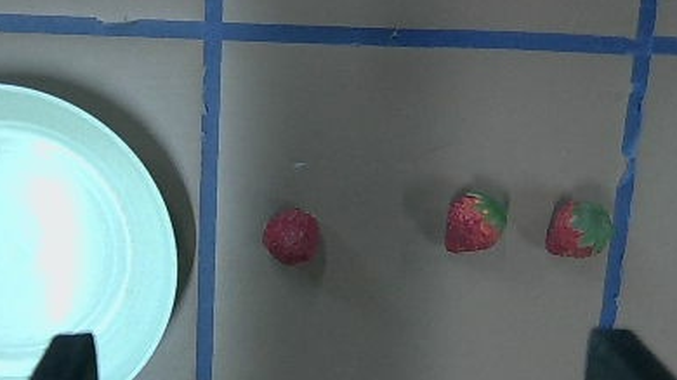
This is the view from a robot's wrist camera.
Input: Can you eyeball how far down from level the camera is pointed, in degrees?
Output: 75 degrees.
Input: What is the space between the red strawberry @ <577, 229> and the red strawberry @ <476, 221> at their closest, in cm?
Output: 3 cm.
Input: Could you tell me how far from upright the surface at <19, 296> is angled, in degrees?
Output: 89 degrees.
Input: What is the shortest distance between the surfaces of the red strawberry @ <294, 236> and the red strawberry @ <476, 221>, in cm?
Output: 7 cm.
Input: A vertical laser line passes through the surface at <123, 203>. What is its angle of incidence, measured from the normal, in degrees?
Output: 20 degrees.
